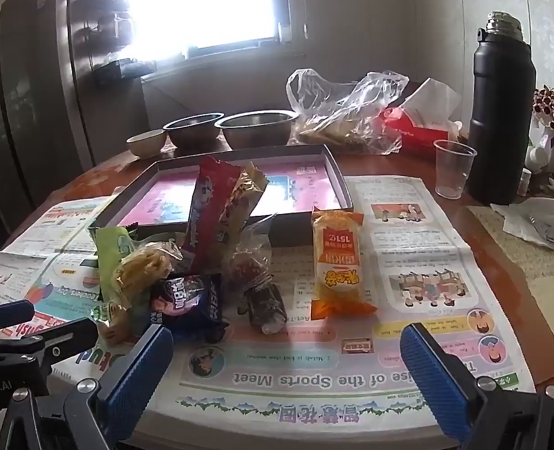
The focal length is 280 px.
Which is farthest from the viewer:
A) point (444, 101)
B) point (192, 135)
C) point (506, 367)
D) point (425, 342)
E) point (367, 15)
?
point (367, 15)

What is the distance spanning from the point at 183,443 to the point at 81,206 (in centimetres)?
49.1

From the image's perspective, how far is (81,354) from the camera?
173 millimetres

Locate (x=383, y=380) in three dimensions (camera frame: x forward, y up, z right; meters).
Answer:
(0.147, -0.099, 0.068)

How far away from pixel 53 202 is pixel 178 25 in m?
1.313

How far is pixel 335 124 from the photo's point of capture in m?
0.456

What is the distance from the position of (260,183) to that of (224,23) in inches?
60.43

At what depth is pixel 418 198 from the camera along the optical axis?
1.126 ft

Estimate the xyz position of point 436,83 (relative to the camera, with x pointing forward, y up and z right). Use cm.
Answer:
(41.7, 28.1, 30.1)

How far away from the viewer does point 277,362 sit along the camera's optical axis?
170mm

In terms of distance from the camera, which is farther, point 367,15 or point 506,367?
point 367,15

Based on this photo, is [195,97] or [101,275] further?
[195,97]

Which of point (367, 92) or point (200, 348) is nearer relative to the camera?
point (200, 348)

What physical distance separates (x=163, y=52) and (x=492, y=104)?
1607 mm

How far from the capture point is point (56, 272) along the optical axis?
270 millimetres

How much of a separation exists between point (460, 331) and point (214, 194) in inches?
8.73

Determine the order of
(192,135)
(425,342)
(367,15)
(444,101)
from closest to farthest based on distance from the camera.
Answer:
(425,342), (444,101), (192,135), (367,15)

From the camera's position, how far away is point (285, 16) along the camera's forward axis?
1.168 meters

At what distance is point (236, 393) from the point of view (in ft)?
0.495

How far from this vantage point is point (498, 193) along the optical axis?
1.010ft

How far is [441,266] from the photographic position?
229mm

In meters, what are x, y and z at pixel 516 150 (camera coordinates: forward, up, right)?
(0.268, 0.114, 0.332)

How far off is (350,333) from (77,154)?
1141 mm
